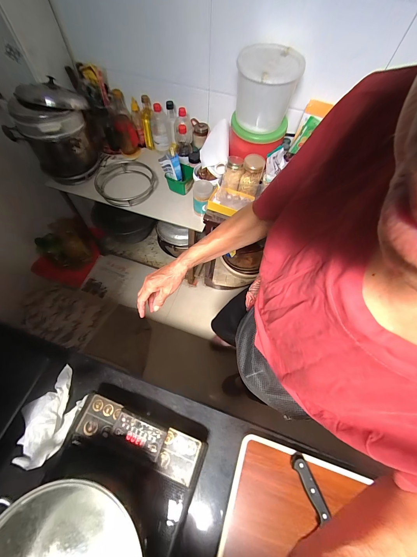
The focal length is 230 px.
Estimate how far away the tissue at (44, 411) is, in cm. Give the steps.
Edge pixels: (70, 367), (17, 466)
True size ≈ 25.0 cm
Apparent size = sqrt((70 - 17)^2 + (466 - 367)^2) = 112 px
Depth = focal length * true size / apparent size = 230 * 25.0 / 112 = 51.3 cm
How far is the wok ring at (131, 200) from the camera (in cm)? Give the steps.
Edge pixels: (94, 184), (157, 184)
True size ≈ 29.4 cm
Apparent size = 157 - 94 = 63 px
Depth = focal length * true size / apparent size = 230 * 29.4 / 63 = 107.3 cm
